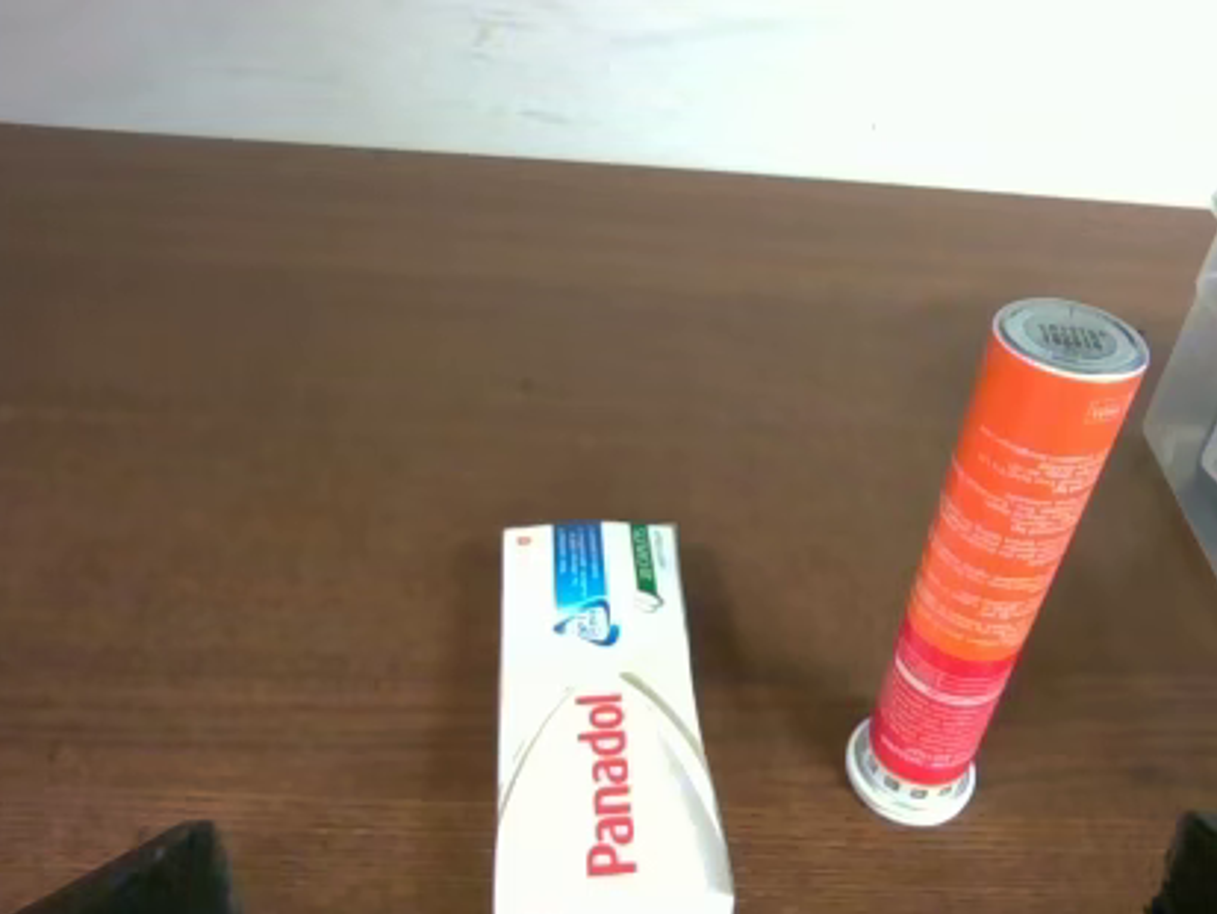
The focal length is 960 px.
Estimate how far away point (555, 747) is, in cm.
22.5
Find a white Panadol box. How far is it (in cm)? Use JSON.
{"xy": [611, 744], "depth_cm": 22.6}
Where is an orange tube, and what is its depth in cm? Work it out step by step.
Position in the image: (1000, 546)
Opposite edges: (926, 541), (1051, 584)
Apparent span = sqrt((1051 - 926)**2 + (584 - 541)**2) = 132 px
True span ~ 2.7 cm
Depth = focal length * true span / apparent span = 960 * 2.7 / 132 = 19.6 cm
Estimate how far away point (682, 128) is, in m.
0.551
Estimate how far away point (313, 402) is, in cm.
36.6
